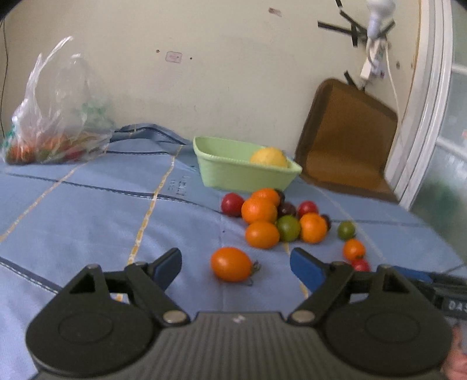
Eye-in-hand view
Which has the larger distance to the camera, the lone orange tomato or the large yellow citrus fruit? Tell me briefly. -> The large yellow citrus fruit is more distant.
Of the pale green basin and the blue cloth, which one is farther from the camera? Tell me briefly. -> That's the pale green basin.
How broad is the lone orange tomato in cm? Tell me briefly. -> Around 3.6 cm across.
